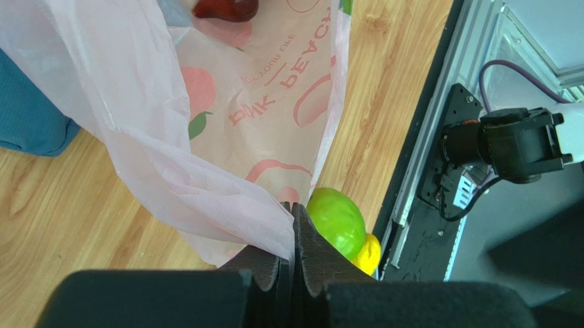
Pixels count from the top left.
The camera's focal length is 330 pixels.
- Looking at this photo, what's the depth of the dark red fruit near (226, 1) in inches?
- It's roughly 12.7 inches from the lens.
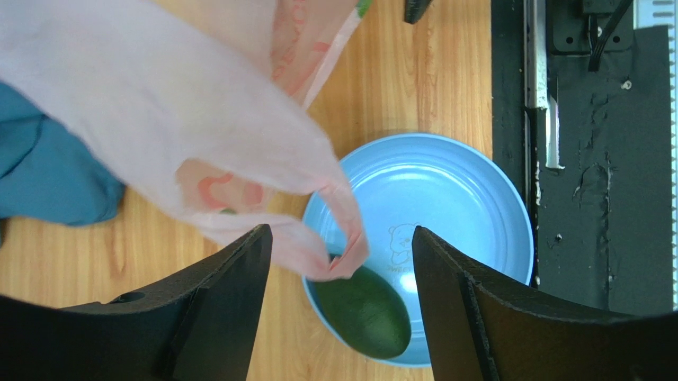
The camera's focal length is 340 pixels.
- Looking at this photo, what's the depth of the avocado near (364, 310) in inches?
- It's roughly 10.6 inches from the lens.
